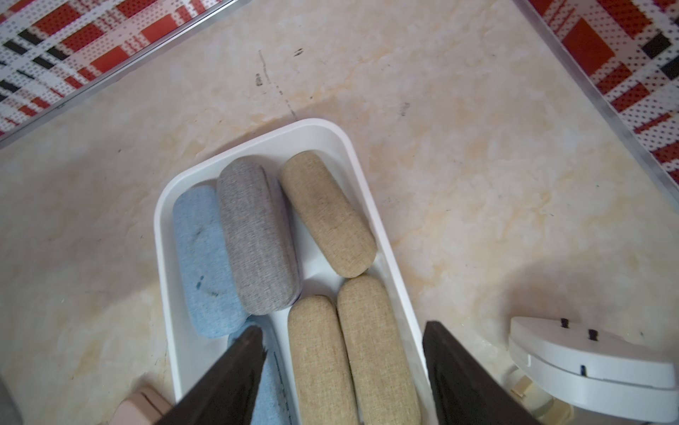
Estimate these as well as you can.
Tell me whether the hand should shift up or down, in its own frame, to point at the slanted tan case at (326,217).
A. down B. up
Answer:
A. down
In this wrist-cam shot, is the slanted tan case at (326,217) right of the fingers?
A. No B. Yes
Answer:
A. No
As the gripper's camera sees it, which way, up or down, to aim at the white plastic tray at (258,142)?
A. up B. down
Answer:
A. up
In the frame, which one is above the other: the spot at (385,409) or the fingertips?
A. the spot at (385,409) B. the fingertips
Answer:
B. the fingertips
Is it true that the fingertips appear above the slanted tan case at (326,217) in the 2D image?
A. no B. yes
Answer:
A. no
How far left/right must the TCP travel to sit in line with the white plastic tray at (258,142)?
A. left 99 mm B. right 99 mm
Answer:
A. left 99 mm
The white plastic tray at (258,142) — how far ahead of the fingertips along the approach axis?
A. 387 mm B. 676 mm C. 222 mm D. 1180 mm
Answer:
C. 222 mm
